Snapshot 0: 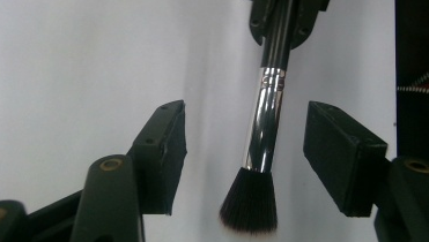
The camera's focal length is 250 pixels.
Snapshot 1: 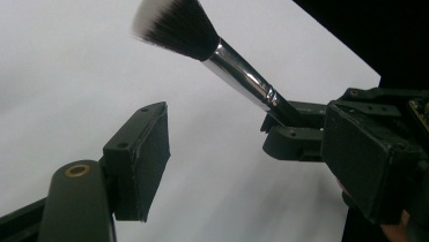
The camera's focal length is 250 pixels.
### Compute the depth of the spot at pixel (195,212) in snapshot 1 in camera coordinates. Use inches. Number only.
8

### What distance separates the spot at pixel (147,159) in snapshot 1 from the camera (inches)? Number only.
3

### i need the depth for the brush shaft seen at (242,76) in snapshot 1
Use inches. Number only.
5

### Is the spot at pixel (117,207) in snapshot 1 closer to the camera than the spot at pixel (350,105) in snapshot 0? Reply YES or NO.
YES

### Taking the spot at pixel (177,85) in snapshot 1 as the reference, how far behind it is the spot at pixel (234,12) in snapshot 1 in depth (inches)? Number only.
4

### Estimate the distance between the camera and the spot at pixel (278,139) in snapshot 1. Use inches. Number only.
5

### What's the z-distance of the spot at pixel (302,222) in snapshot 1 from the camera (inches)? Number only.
9

